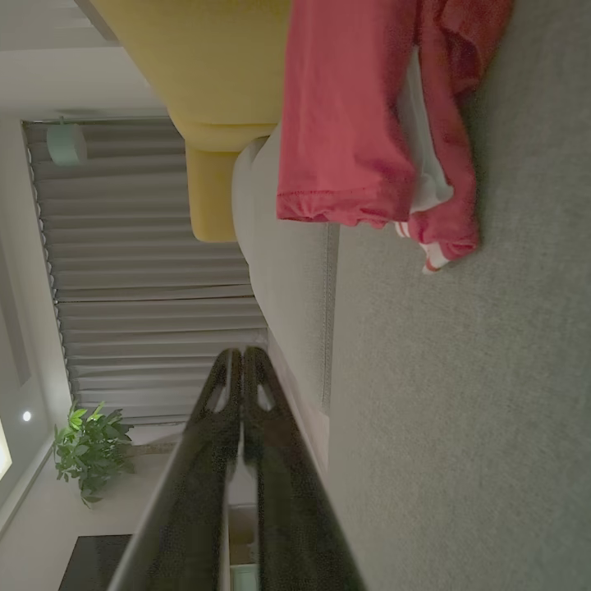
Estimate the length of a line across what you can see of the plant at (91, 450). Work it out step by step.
True size ≈ 71.1 cm
Endpoints: (57, 478), (124, 424)
Apparent size = √((124 − 57)² + (478 − 424)²) = 86 px
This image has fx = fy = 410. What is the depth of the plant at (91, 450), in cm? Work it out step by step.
Distance = focal length × true size / apparent size = 410 × 71.1 / 86 = 339.0 cm
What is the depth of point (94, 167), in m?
3.410
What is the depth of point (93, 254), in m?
3.662
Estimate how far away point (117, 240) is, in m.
3.631
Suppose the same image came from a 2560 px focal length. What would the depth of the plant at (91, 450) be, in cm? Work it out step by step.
Distance = focal length × true size / apparent size = 2560 × 71.1 / 86 = 2116.5 cm
